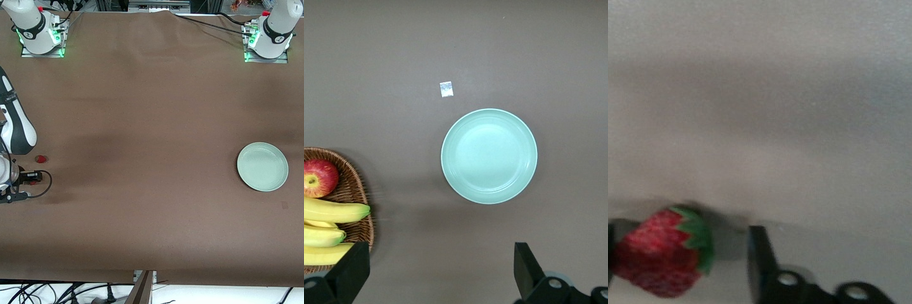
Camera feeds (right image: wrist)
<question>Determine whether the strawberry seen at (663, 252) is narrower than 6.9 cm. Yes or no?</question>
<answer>Yes</answer>
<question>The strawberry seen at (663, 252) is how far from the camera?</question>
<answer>13.6 cm</answer>
